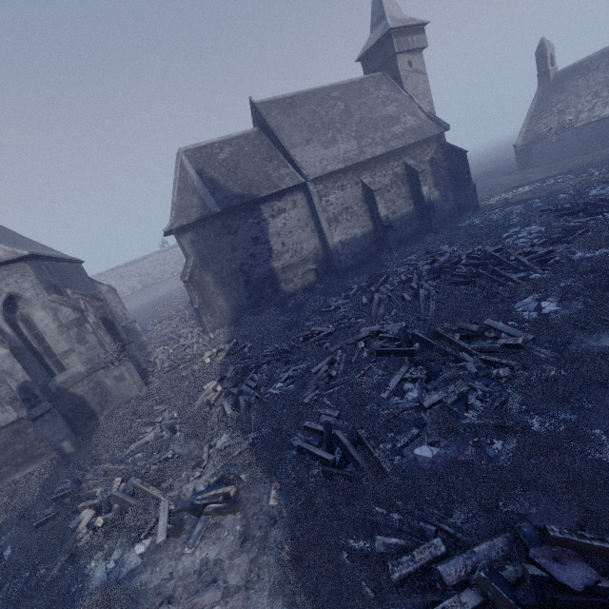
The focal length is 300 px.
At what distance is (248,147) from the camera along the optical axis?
68.3 ft

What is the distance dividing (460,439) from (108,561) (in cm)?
786

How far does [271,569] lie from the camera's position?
204 inches

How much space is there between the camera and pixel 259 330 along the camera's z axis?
16484 millimetres

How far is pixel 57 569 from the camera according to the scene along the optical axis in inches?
258

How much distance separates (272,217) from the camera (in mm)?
19703

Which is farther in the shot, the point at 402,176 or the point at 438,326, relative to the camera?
the point at 402,176

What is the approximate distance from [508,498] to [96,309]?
58.9ft

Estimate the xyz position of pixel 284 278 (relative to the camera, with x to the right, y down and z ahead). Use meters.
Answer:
(-1.32, -1.77, 20.55)

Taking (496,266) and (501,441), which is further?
(496,266)

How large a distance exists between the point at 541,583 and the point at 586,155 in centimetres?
4153

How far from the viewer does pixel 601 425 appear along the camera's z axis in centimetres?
541

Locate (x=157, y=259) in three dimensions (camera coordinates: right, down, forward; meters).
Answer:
(-32.56, -10.01, 67.44)

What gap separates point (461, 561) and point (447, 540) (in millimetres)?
761

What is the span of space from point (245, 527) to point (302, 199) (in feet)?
60.6

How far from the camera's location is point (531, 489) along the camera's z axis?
15.3ft

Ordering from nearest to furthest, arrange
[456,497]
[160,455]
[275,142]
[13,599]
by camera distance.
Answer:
1. [456,497]
2. [13,599]
3. [160,455]
4. [275,142]

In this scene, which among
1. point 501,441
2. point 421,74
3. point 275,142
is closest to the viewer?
point 501,441

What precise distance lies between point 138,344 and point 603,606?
1005 inches

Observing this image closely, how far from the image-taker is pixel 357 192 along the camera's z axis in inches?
848

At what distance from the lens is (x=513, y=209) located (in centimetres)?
1978

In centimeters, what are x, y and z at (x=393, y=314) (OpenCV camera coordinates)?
(366, 41, 1252)
